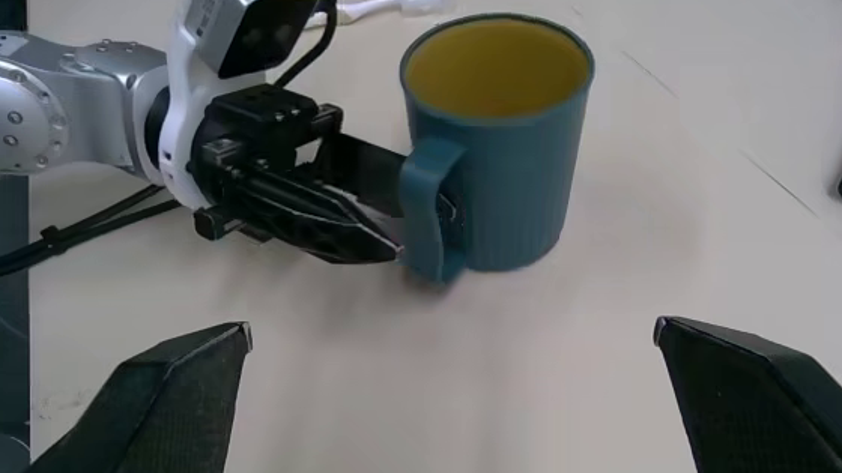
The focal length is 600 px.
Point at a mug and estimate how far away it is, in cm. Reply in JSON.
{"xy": [493, 83], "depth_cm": 26.8}
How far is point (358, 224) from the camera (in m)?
0.214
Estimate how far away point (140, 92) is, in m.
0.249
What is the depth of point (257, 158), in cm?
23.4
